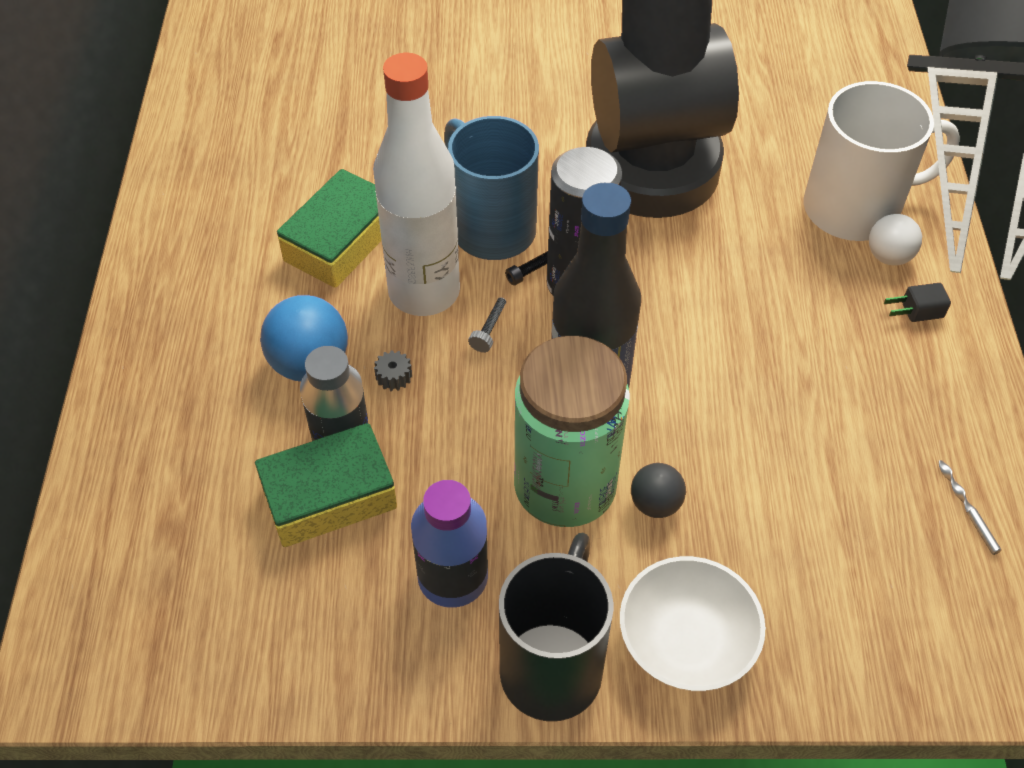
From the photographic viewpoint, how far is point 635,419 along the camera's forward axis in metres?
0.94

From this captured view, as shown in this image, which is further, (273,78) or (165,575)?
(273,78)

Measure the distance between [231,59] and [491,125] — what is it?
1.083 feet

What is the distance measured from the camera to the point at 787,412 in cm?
94.0

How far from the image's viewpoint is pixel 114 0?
1.26 m

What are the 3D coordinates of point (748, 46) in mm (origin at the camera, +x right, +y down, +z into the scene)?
(233, -332, 1196)

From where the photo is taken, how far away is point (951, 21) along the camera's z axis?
1.821ft

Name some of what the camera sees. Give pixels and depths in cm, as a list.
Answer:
- ball (300,333): 90.5 cm
- mug (864,173): 98.3 cm

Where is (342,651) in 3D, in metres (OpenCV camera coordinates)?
(-0.115, 0.181, 0.823)

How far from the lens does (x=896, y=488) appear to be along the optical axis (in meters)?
0.90

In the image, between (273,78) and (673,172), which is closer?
(673,172)

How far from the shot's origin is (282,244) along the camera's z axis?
100.7cm

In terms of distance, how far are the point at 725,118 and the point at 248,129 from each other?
0.44 m

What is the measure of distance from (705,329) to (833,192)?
0.536ft

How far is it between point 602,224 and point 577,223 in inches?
6.67

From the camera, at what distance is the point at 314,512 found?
33.32 inches

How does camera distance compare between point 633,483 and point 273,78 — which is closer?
point 633,483

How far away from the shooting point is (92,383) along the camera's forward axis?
95.3 cm
